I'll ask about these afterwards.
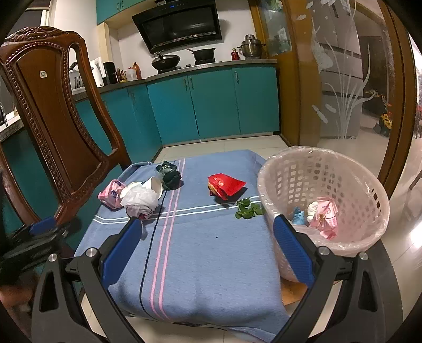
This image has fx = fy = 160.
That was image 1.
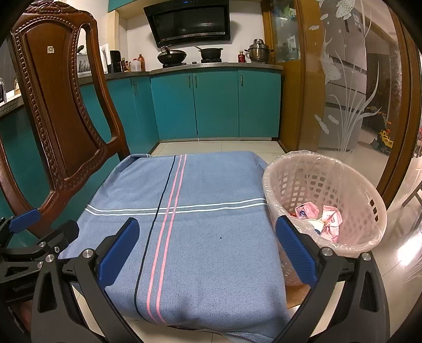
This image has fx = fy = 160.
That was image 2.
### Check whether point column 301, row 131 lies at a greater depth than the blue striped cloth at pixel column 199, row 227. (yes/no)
Yes

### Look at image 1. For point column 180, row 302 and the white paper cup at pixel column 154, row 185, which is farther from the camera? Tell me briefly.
My answer is the white paper cup at pixel column 154, row 185.

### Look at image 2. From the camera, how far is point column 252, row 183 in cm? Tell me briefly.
Around 35.3 cm.

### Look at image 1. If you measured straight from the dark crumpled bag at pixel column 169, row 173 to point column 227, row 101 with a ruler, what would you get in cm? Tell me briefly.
Around 126.2 cm.

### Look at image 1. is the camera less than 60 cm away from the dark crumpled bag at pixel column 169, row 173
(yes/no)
Yes

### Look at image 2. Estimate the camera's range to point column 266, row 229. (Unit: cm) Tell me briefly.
The camera is 24.4 cm from point column 266, row 229.

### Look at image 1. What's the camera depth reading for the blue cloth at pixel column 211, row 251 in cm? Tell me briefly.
Maybe 23.1 cm.

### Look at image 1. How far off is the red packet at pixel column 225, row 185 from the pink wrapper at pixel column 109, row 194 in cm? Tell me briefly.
It comes to 27.1 cm.

